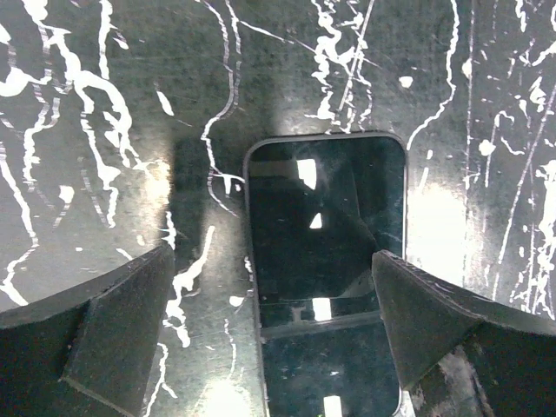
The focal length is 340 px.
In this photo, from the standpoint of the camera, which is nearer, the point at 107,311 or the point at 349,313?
the point at 107,311

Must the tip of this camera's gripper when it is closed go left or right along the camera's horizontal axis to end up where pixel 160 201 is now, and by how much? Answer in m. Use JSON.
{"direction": "left", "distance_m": 0.051}

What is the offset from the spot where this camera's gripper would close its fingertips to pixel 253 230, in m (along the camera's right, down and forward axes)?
(-0.010, -0.011, 0.001)

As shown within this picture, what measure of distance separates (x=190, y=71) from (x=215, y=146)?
0.103 feet

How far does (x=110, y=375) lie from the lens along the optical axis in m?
0.09

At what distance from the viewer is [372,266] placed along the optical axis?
149 mm

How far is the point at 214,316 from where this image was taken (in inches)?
6.52

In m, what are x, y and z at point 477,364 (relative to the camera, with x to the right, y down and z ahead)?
(0.041, 0.032, 0.070)

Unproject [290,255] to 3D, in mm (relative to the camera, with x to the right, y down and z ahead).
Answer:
(5, 20, 155)

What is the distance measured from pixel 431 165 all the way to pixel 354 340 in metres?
0.09

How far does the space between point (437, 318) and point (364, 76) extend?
101 millimetres

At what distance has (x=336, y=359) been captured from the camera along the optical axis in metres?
0.17

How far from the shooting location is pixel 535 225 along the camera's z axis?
163 millimetres

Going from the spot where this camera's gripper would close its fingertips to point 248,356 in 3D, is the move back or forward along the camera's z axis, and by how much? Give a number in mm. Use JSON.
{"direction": "forward", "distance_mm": 23}

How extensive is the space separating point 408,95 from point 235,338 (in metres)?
0.14

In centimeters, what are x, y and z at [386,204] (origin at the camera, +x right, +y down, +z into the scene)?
(4.8, -0.3, 15.2)

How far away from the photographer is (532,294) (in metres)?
0.17

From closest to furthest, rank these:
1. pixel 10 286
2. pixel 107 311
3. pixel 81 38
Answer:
1. pixel 107 311
2. pixel 81 38
3. pixel 10 286

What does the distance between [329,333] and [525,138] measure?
128 mm

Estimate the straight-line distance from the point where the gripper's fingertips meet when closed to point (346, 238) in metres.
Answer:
0.03

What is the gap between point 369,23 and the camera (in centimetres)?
13.7

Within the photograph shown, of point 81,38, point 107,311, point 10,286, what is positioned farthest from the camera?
point 10,286

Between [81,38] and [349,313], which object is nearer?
[81,38]

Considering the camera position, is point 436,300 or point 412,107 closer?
point 436,300

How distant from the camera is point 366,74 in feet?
0.47

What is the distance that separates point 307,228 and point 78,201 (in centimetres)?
10.2

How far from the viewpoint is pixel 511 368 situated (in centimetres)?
6.0
